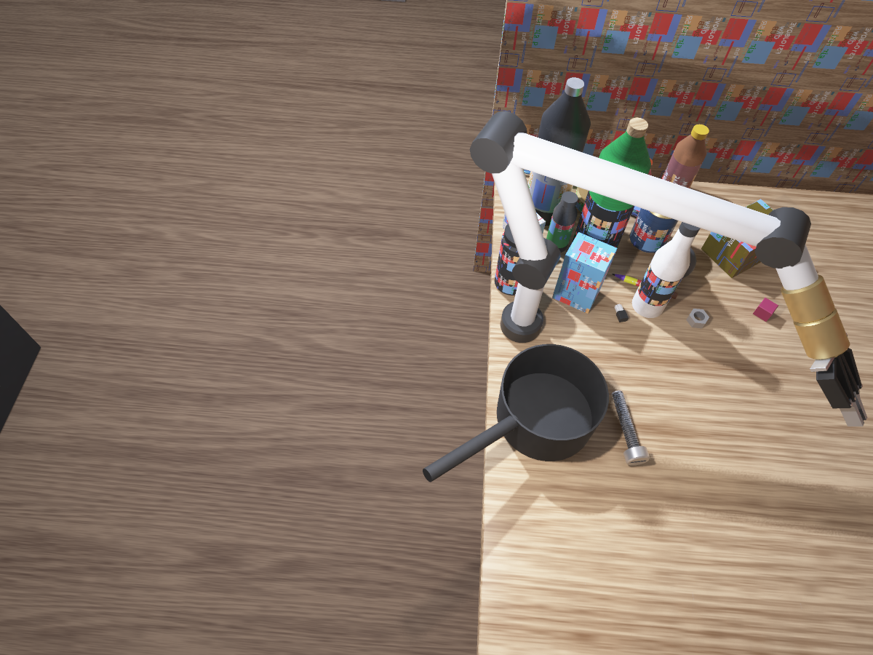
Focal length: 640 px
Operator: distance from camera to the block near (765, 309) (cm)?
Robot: The block near (765, 309) sits about 118.8 cm away.
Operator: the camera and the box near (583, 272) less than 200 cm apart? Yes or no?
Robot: yes
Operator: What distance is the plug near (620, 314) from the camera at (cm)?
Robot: Its depth is about 119.2 cm.
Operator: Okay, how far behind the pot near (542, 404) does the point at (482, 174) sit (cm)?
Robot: Something like 120.9 cm.
